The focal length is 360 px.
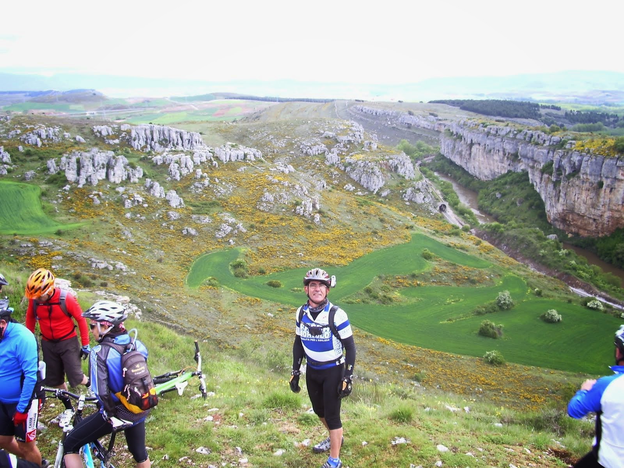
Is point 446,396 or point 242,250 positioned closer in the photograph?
point 446,396

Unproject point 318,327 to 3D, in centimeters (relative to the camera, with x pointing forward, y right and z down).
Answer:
(633, 11, 164)

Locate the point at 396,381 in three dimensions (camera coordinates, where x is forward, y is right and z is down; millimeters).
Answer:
(21266, 4968, 8662)

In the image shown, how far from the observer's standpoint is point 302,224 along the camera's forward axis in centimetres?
4516

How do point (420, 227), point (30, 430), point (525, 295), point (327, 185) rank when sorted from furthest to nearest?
1. point (327, 185)
2. point (420, 227)
3. point (525, 295)
4. point (30, 430)

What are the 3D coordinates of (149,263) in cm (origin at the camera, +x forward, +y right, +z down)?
(3209, -1439, 265)

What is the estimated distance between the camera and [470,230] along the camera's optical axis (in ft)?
209

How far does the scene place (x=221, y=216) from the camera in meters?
42.4

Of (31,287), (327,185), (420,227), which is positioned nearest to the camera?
(31,287)

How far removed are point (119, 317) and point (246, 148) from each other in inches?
2302

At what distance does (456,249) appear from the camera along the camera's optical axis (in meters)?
46.2

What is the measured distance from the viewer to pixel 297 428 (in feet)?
27.8

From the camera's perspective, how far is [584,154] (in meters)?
57.7

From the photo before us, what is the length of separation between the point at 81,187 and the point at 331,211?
29.9 m

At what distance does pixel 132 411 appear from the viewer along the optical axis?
5082 millimetres

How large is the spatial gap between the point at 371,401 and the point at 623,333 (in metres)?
8.14

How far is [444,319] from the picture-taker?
102ft

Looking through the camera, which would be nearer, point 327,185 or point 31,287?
point 31,287

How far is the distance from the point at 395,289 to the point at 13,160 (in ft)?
148

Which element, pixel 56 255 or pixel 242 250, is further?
pixel 242 250

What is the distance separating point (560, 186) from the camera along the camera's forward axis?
6159 centimetres

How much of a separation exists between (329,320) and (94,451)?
4728 mm

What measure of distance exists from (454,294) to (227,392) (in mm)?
30101
